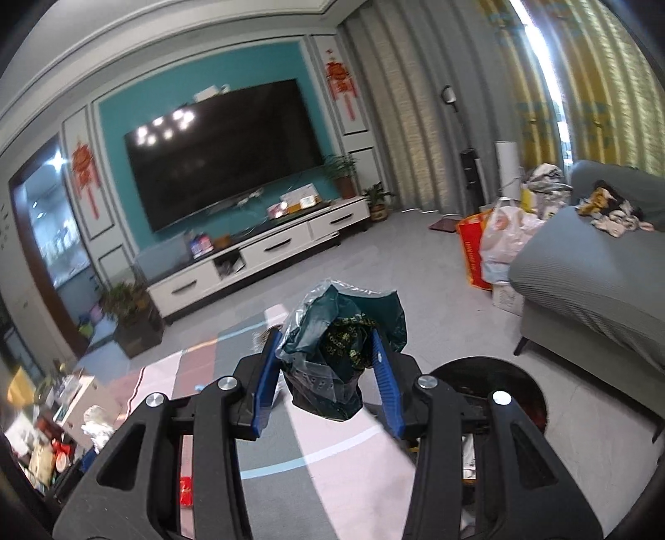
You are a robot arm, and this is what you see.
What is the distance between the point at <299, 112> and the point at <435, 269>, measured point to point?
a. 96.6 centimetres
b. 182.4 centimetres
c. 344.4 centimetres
b.
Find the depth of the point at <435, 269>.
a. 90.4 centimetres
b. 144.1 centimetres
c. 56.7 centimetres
b.
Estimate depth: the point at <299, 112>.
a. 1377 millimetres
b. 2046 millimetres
b.
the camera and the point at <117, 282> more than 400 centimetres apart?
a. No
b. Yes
a.
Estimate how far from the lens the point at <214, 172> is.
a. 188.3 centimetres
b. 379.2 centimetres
a.
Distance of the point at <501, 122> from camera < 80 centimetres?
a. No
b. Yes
a.
